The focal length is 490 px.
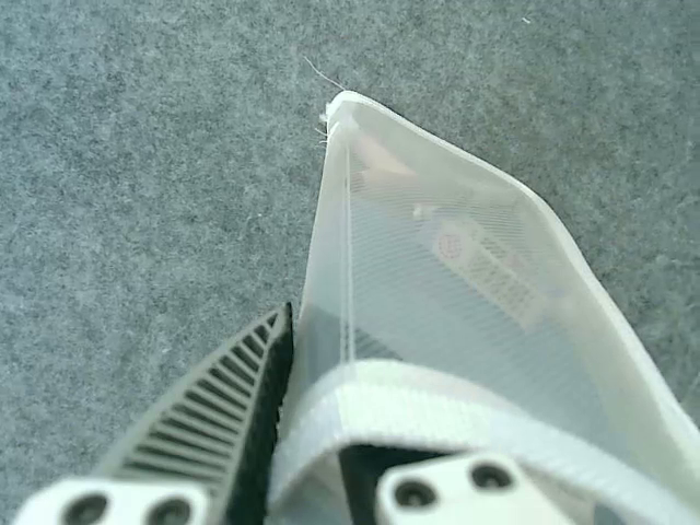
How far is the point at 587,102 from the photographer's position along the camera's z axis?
27.5 centimetres

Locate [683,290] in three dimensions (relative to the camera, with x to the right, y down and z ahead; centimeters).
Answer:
(19.4, 1.5, 28.8)

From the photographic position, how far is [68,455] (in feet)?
0.786

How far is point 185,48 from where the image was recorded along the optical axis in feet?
0.795

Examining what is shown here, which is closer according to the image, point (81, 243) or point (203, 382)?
point (203, 382)

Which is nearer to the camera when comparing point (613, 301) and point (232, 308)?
point (232, 308)

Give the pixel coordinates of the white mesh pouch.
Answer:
[439, 272]

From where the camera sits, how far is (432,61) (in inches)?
10.29

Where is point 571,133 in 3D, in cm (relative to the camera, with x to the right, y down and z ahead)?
(12.3, -7.2, 27.4)

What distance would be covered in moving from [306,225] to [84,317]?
11.6 centimetres

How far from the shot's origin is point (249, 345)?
0.114 m

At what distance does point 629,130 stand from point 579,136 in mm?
31

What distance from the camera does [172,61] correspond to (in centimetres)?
24.2

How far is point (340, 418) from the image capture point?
0.090 metres

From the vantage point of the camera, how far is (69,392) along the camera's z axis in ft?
0.783

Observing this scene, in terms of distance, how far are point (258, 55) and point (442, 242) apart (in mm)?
132

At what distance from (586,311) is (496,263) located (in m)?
0.058

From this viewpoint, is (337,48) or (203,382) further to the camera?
(337,48)
